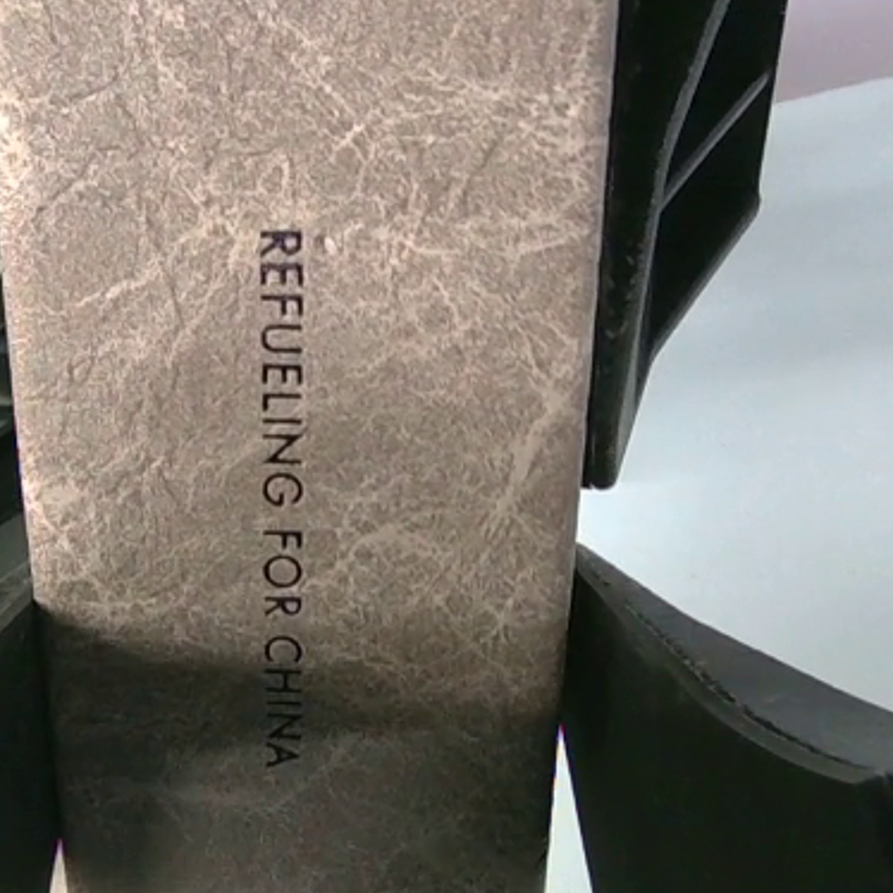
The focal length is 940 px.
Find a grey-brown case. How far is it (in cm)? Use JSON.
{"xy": [299, 103], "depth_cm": 9.7}
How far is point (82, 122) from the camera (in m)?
0.099
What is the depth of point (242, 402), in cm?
10.6
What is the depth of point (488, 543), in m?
0.108
